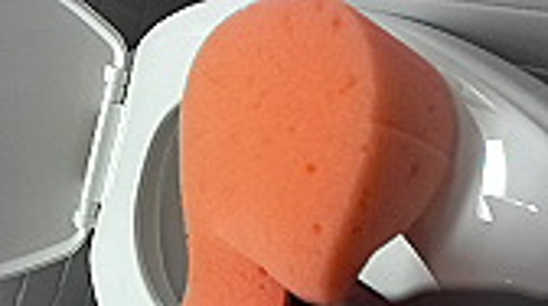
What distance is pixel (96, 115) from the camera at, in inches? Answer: Maybe 14 in.
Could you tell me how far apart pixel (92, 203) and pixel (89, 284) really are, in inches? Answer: Roughly 22 in in a straight line.
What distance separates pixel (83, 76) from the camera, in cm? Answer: Close to 33 cm.
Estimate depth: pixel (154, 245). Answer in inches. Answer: Close to 14 in.
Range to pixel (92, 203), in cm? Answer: Around 35 cm.
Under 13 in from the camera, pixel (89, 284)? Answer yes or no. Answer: no
